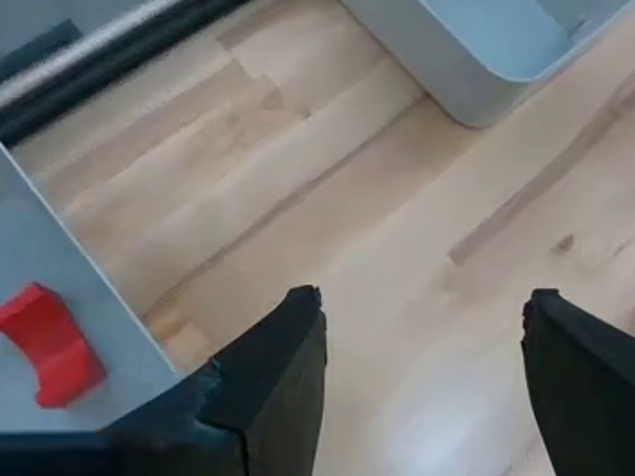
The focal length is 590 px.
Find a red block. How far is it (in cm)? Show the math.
Position in the image: (40, 343)
Opposite edges: (16, 295), (77, 397)
Span in the image = sqrt((77 - 16)**2 + (397 - 295)**2) = 119 px
Real span ~ 6.4 cm
Depth = focal length * real span / span in the image = 590 * 6.4 / 119 = 31.7 cm
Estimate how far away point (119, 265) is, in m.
0.354
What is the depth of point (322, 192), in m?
0.385
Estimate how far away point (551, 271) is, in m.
0.387
